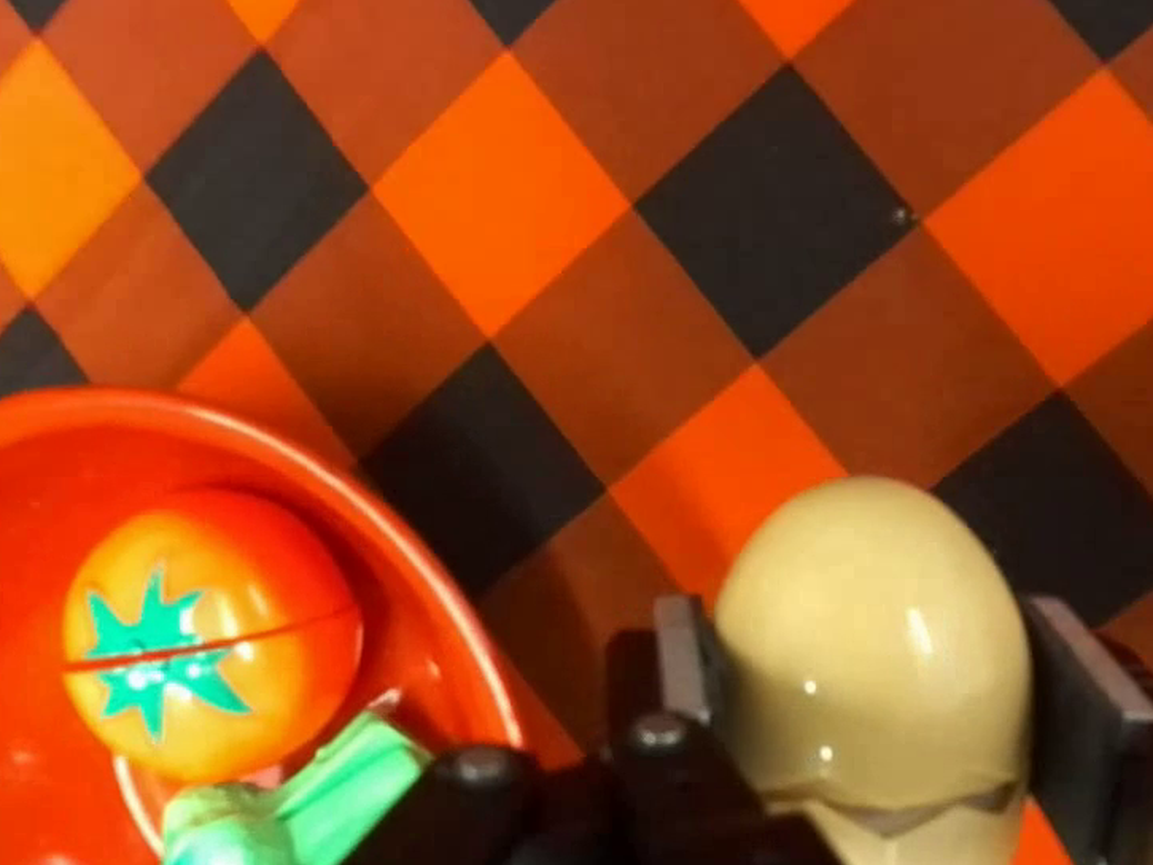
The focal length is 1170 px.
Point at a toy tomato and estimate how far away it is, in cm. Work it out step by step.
Location: (210, 601)
Edges: (84, 720), (330, 556)
Size in the image = sqrt((330 - 84)**2 + (720 - 556)**2) = 296 px
Real size ~ 5.7 cm
Distance = focal length * real size / size in the image = 1170 * 5.7 / 296 = 22.5 cm
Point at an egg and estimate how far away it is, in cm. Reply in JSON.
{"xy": [867, 614], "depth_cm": 14.5}
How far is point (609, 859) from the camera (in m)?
0.12
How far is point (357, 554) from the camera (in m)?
0.24
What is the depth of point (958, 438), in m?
0.22
